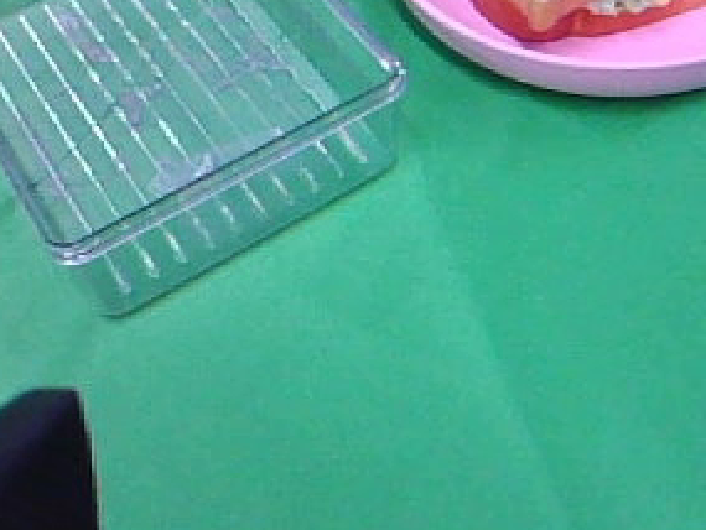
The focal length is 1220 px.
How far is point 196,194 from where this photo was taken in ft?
1.354

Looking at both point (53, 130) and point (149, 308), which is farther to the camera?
point (53, 130)

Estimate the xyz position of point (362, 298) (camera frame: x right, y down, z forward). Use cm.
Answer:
(0.4, 1.2, 43.3)

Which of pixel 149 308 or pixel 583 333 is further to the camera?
pixel 149 308

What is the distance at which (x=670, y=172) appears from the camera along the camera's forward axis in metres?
0.448

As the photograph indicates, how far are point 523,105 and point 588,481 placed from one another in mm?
159

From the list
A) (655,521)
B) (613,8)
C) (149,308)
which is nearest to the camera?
(655,521)

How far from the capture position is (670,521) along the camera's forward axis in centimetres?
37.4

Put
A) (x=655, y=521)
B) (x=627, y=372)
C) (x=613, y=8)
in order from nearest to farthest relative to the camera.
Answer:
(x=655, y=521), (x=627, y=372), (x=613, y=8)

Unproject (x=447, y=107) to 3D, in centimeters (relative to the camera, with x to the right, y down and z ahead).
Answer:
(3.7, -6.2, 48.0)

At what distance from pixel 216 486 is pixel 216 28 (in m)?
0.208

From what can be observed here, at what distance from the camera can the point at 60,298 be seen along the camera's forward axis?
0.448m

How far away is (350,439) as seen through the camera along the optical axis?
0.402 m

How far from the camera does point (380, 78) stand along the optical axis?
1.444 ft

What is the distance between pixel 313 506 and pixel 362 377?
4.6 centimetres

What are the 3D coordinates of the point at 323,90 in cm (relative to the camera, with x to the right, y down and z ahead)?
(-1.2, -7.0, 49.0)

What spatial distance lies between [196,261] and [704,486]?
188mm

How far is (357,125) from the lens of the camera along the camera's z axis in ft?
1.418

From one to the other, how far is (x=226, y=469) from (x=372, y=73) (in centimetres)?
14.9

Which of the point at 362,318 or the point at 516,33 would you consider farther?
the point at 516,33

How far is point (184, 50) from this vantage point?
1.684 ft

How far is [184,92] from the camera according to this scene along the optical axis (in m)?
0.500

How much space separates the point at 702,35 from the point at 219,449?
248 mm
